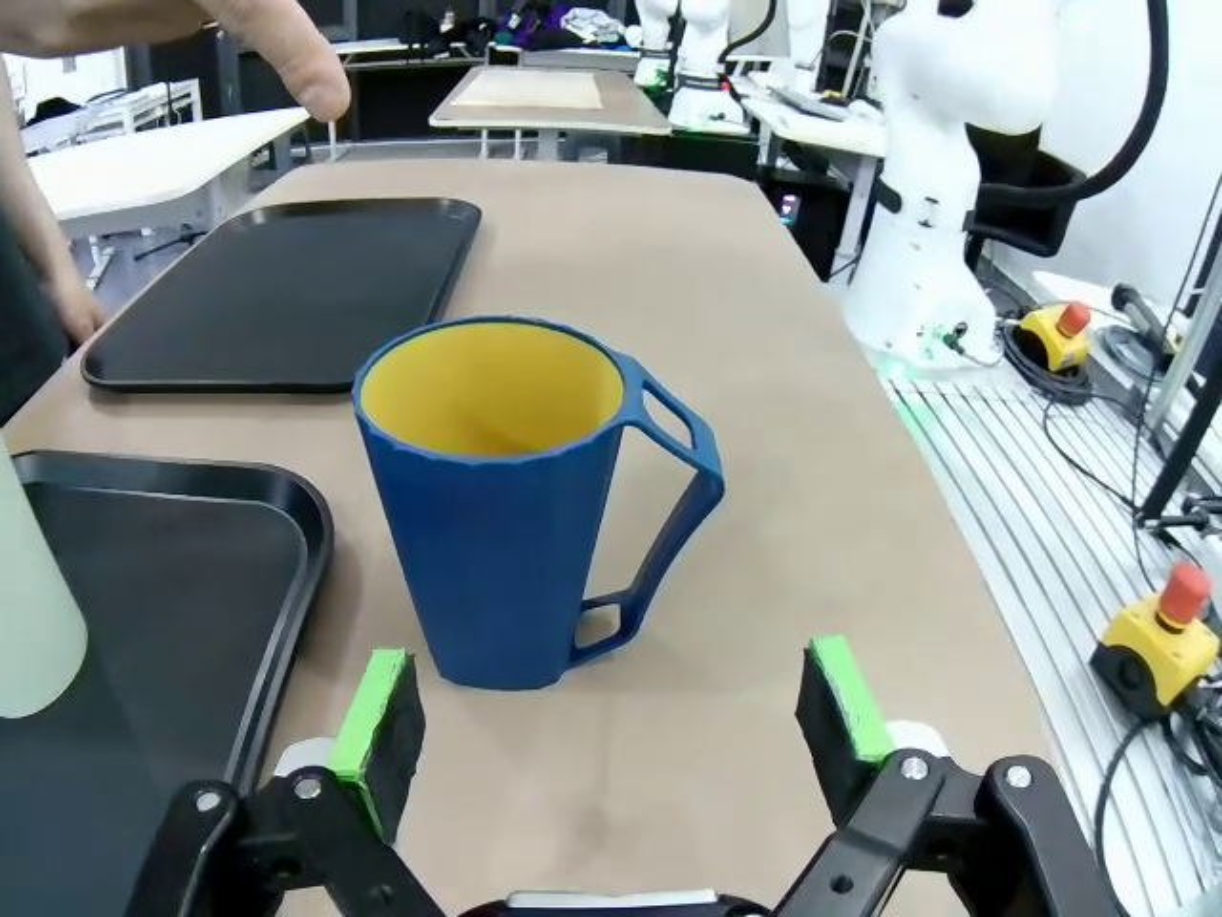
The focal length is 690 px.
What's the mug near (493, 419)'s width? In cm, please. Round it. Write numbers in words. Ten centimetres
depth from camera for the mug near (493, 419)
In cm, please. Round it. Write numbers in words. Twenty-four centimetres
